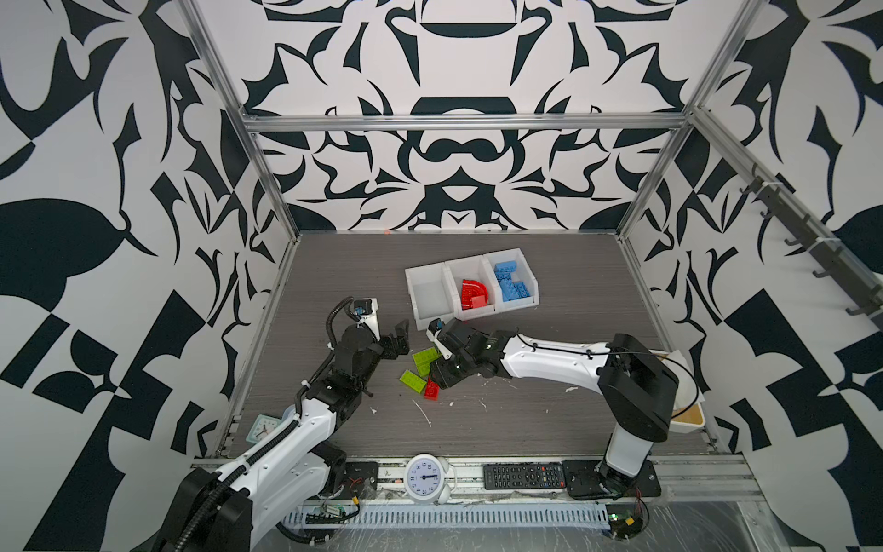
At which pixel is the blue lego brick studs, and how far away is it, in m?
(501, 270), 1.104 m
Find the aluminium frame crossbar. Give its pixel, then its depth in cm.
(240, 123), 93.7 cm
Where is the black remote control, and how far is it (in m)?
(501, 475), 0.747 m
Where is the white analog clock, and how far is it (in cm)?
(424, 479), 73.3 cm
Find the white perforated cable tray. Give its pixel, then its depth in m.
(553, 512), 0.723 m
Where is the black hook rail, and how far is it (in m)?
(808, 233), 0.614 m
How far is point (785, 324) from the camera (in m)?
0.692
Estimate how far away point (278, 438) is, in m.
0.501
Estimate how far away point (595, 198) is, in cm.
119.2
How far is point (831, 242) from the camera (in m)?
0.598
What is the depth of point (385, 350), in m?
0.754
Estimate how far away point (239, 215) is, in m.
0.967
